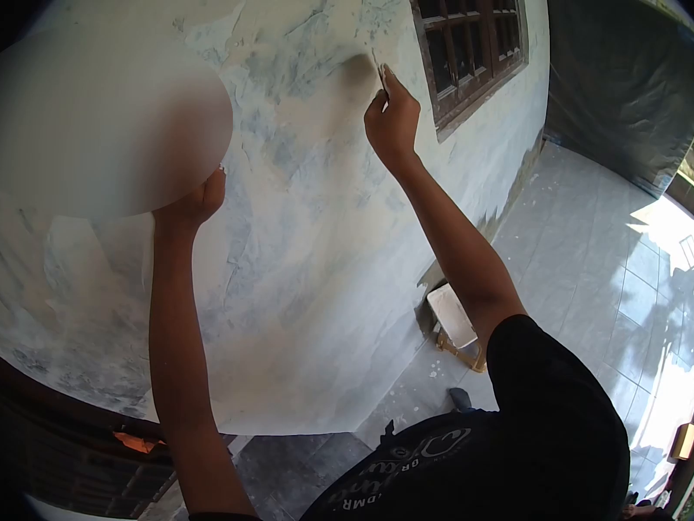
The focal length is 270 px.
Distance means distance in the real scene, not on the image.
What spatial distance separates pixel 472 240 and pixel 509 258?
5.155 ft

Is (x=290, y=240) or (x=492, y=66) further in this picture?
(x=492, y=66)

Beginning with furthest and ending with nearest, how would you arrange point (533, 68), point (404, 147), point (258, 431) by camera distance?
point (533, 68) > point (258, 431) > point (404, 147)

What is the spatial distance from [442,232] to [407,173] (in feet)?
0.289

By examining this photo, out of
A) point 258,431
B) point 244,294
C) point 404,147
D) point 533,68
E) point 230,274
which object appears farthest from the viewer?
point 533,68

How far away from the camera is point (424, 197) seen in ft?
1.061

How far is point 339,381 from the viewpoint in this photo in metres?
0.847

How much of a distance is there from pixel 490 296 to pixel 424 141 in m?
0.415

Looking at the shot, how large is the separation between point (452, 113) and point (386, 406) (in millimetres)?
1451

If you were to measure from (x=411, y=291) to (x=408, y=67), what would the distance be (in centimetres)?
72.9

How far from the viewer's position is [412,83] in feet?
1.464

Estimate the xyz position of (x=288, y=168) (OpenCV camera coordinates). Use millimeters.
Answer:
(-86, -133, 365)

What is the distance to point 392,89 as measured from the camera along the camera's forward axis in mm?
286

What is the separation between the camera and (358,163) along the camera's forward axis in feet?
1.514

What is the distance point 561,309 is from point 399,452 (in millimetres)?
1577

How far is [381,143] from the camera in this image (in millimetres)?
321

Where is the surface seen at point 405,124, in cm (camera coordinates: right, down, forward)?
(7.1, -17.1, 29.9)

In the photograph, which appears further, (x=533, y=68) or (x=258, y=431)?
(x=533, y=68)

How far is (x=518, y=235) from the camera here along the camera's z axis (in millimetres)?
1616

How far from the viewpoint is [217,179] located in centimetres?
23.2

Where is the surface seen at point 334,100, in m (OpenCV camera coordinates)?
(-0.023, -0.245, 0.357)

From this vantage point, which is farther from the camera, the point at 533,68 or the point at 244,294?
the point at 533,68

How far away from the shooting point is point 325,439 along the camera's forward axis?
1.357 meters
